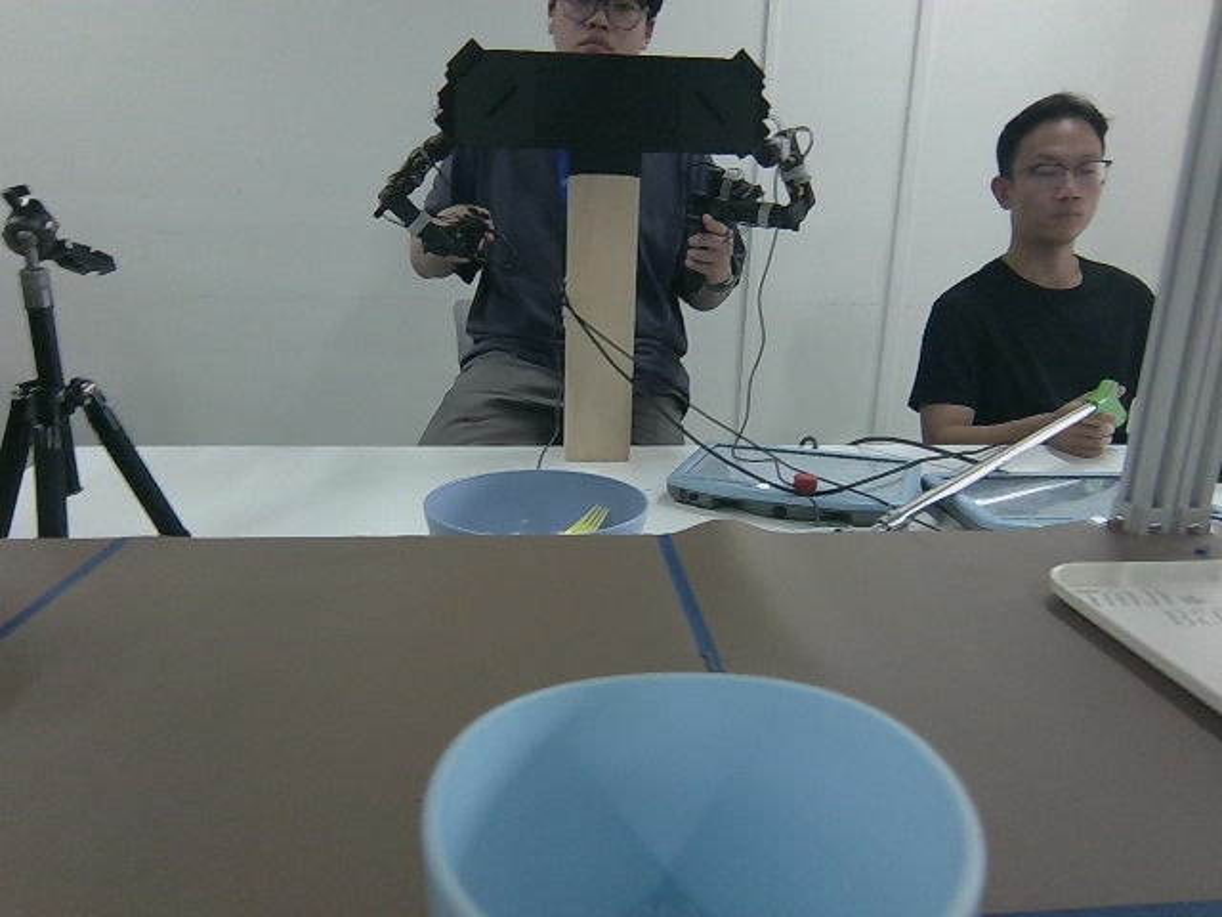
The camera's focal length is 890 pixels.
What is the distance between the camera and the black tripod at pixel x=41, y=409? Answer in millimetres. 751
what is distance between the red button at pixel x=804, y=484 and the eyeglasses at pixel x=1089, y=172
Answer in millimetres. 1011
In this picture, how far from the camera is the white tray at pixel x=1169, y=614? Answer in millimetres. 556
